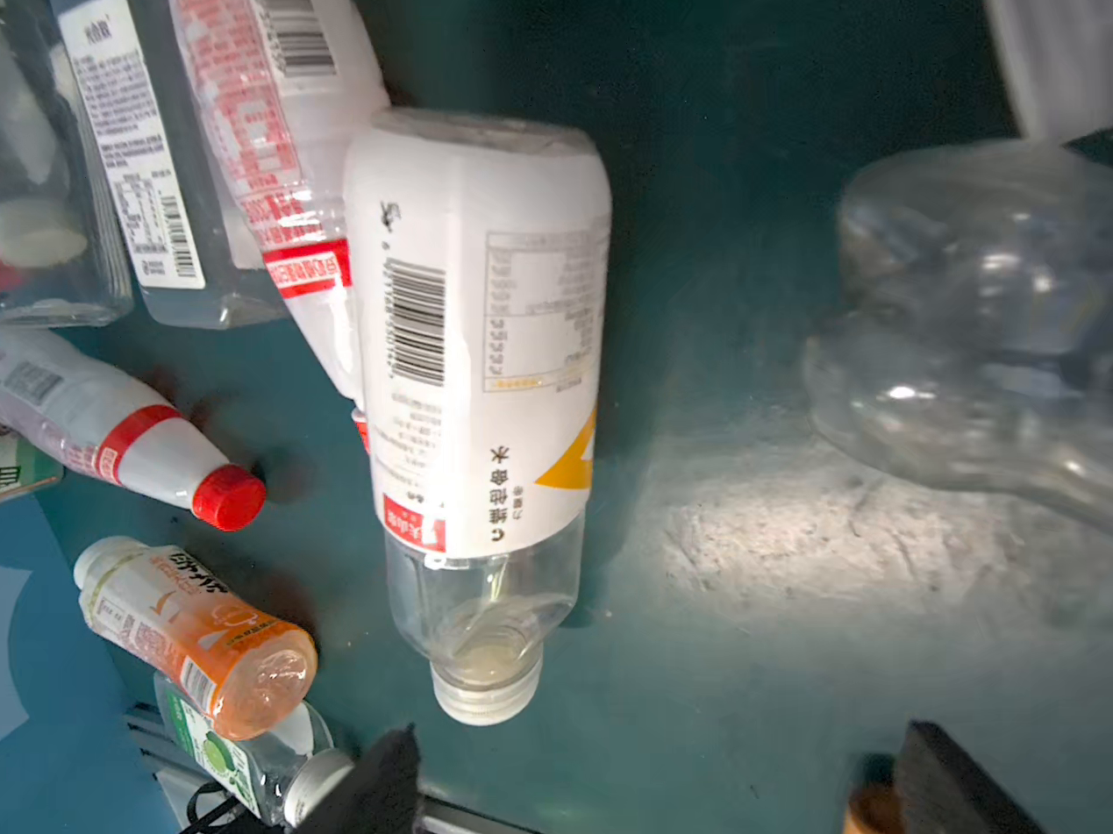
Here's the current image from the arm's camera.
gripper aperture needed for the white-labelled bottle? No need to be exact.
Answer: 62 mm
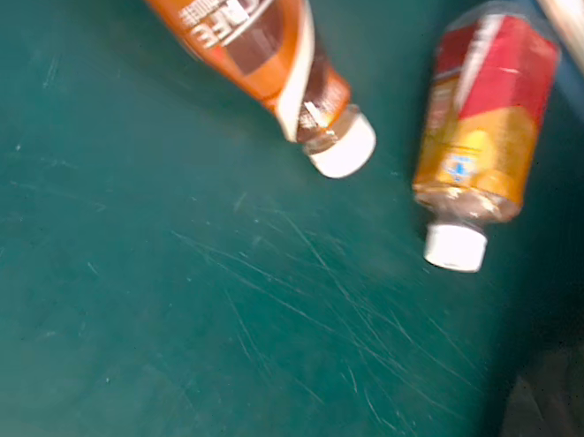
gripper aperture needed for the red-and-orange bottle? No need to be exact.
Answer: 61 mm
